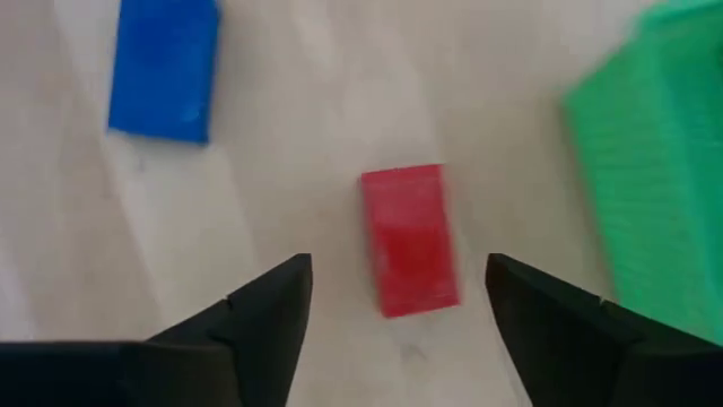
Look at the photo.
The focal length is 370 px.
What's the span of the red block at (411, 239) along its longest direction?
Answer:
6.2 centimeters
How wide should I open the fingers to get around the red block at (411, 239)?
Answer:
3.5 centimeters
